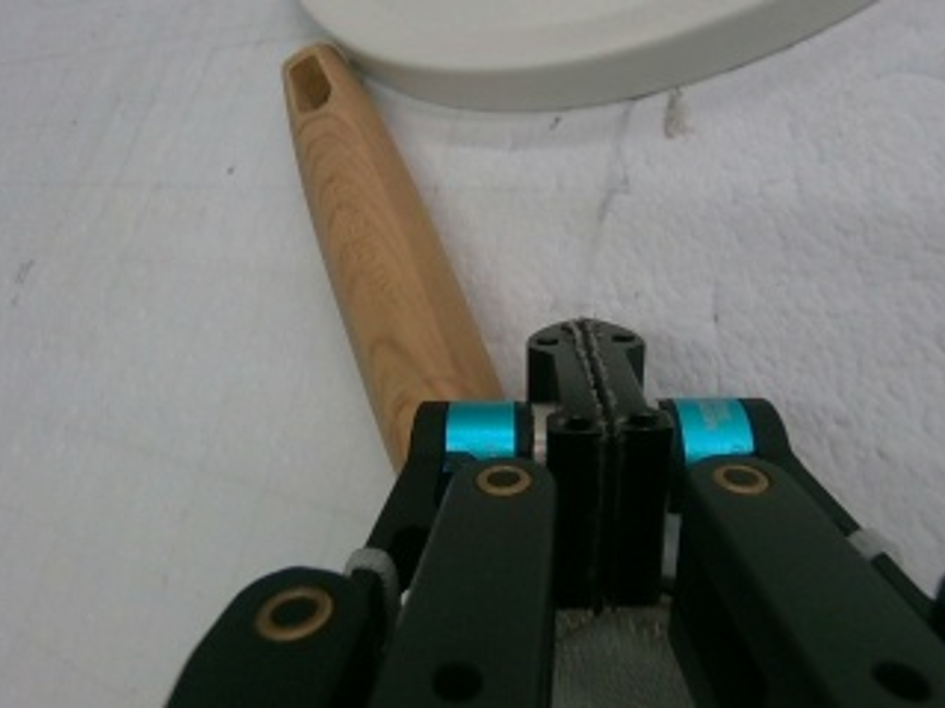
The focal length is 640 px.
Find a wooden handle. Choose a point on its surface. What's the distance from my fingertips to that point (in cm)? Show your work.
Where the fingertips would meet: at (563, 390), depth ≈ 11.2 cm
Wooden handle: at (420, 352), depth ≈ 11.2 cm
Ahead = object depth - fingertip depth = 11.2 - 11.2 = 0.0 cm
Right of the fingertips ≈ -2.5 cm
Down from the fingertips ≈ -0.7 cm
Straight-line distance = √(ahead² + right² + down²) = √(0.0² + (-2.5)² + (-0.7)²) = 2.6 cm
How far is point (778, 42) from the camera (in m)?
0.12
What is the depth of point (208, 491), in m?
0.14
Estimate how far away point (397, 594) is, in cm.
6.8
